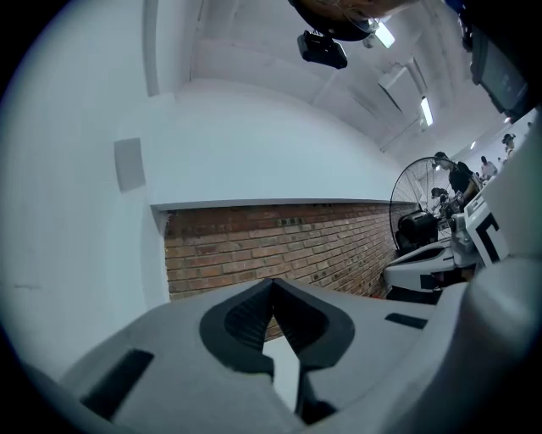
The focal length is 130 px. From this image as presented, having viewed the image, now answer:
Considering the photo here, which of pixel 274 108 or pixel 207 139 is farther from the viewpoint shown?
pixel 274 108

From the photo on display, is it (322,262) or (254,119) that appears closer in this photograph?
(322,262)

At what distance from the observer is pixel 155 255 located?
468mm

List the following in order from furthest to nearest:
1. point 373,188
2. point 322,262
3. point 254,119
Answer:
point 373,188 > point 254,119 > point 322,262

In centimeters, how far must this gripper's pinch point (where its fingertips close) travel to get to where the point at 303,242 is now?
80.3

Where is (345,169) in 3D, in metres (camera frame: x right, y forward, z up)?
(0.788, 1.202, 0.503)

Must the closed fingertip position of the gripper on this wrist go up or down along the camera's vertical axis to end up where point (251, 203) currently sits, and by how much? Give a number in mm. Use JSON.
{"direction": "up", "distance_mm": 131}

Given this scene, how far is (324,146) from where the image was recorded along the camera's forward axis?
121.1 cm

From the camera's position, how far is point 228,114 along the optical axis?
2.830 feet

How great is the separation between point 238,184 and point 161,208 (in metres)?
0.433

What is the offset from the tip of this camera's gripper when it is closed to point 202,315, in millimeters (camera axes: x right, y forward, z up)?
(-45, -57, 0)

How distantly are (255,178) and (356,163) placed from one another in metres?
1.416

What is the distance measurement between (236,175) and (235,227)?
307 millimetres

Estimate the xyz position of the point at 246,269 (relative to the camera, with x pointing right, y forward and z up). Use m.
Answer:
(-0.143, 0.673, -0.299)

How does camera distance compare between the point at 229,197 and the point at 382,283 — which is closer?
the point at 229,197

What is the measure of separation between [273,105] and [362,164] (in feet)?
4.521

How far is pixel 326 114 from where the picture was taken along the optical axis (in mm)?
1781

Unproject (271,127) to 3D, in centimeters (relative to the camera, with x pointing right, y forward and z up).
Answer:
(-0.3, 98.7, 77.9)

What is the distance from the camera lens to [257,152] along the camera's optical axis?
31.84 inches

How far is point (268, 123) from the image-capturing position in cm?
100.0

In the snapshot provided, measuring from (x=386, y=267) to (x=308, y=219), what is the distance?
122.6cm

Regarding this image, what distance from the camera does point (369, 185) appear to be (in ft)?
4.361

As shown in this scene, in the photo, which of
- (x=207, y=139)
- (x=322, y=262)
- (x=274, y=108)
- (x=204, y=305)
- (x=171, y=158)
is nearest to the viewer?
(x=204, y=305)

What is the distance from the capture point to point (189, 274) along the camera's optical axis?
56.0 centimetres

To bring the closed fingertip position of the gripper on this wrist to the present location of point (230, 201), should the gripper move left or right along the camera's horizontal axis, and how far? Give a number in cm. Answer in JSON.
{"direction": "left", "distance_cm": 22.4}

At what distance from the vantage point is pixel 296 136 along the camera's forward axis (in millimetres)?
1071

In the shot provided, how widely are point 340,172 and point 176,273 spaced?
4.858 ft
